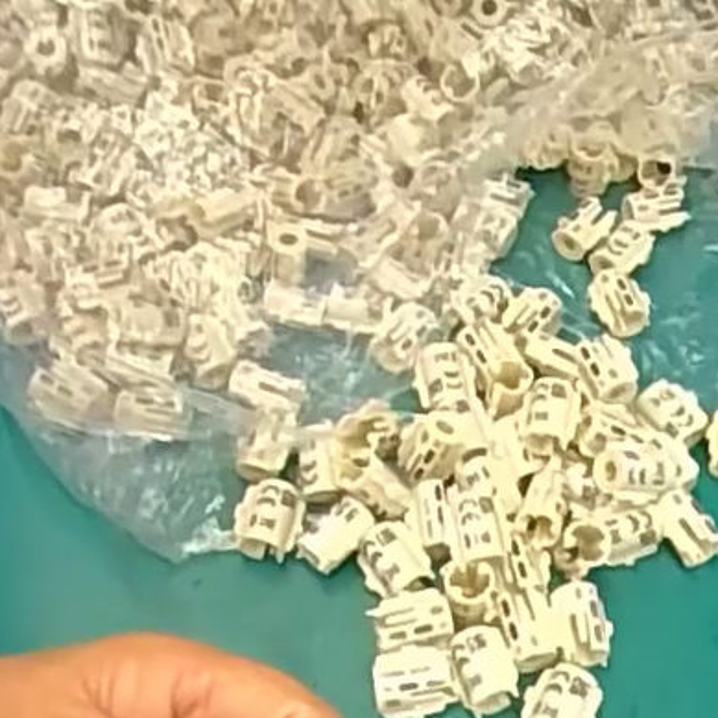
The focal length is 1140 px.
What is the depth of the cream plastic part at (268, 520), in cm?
34.7
